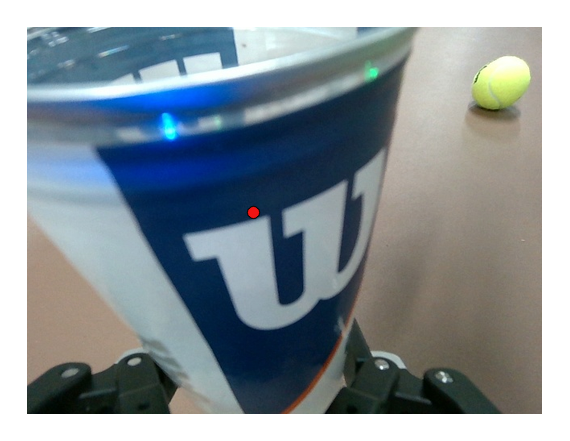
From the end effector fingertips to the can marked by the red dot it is 0.119 meters.
